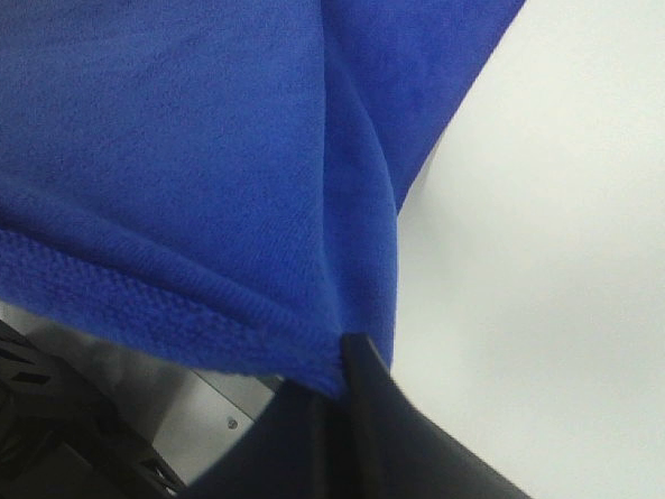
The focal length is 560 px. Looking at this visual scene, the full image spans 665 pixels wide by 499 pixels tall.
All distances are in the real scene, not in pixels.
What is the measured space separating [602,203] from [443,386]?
0.463ft

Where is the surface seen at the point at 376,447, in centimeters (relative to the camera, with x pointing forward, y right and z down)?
(7.7, 0.6, 2.7)

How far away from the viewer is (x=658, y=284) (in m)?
0.32

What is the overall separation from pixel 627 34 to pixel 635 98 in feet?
0.12

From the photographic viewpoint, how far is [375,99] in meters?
0.33

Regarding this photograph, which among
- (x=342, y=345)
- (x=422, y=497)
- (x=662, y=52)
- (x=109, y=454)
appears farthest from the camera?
(x=109, y=454)

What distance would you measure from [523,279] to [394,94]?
0.13m

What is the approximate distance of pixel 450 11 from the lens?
328mm

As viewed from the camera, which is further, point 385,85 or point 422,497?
point 385,85

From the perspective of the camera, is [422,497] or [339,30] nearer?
[422,497]

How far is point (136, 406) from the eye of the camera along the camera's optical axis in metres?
0.57

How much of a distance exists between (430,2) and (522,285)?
175mm

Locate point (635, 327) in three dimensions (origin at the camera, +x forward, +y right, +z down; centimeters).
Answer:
(32.0, 17.0, 4.4)

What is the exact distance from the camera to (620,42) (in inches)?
12.34

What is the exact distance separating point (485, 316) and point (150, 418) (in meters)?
0.38

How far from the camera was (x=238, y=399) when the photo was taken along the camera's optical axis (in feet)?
1.80

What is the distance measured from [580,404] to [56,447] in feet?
1.30

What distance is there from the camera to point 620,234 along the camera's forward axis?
12.56 inches

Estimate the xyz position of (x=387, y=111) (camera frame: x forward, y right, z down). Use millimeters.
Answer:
(335, 33, -83)

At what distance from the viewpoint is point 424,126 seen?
0.34 metres

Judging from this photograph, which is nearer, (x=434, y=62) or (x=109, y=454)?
(x=434, y=62)

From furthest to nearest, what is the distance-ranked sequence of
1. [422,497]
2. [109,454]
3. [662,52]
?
[109,454] → [662,52] → [422,497]

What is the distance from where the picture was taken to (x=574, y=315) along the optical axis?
32.6 cm
